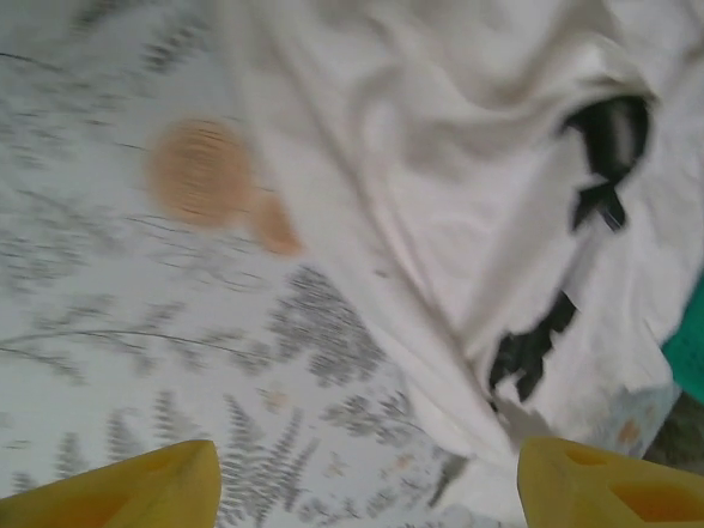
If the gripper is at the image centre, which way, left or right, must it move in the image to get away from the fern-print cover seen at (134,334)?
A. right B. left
A
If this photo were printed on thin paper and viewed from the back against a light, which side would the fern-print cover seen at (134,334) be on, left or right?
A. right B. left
A
